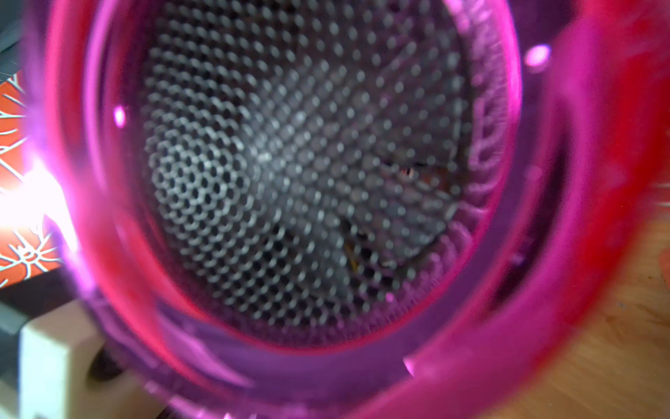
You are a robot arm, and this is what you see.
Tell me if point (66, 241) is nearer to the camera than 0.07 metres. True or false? False.
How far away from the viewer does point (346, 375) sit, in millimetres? Around 127 millimetres.
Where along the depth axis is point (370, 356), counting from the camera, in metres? Around 0.131 metres.
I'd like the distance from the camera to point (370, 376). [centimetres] Around 11.8 centimetres.
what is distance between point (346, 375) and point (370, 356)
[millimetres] Around 16 millimetres.
